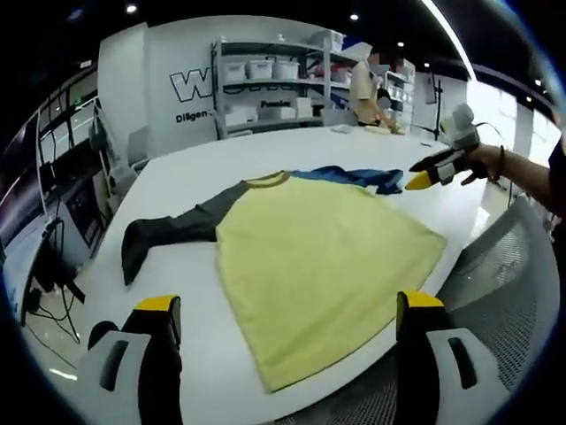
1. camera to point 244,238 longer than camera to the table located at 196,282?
Yes.
